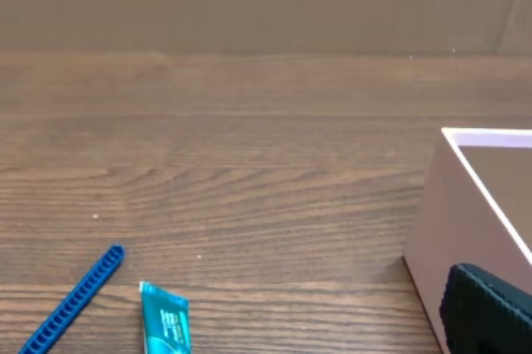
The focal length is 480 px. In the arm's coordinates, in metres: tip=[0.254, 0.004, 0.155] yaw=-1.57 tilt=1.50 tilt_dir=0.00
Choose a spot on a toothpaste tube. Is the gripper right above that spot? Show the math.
Toothpaste tube: pixel (166, 338)
Where the gripper would land: below the picture
Error right in the picture ≈ -0.022 m
Error up in the picture ≈ 0.088 m
Picture right, in the arm's axes = (cos(yaw), sin(yaw)) = (cos(-1.57), sin(-1.57)) = (0.001, -1.000)
Picture up, in the arm's axes = (-sin(yaw), cos(yaw)) = (1.000, 0.001)
Move = error right × picture right + error up × picture up = -0.022 × (0.001, -1.000) + 0.088 × (1.000, 0.001) = (0.088, 0.022) m
New position = tip + move = (0.254, 0.004) + (0.088, 0.022) = (0.342, 0.026) m
Distance to move = √(0.088² + 0.022²) = 0.091 m
Lined up (within 0.02 m)? 0.091 ≥ 0.02, so no
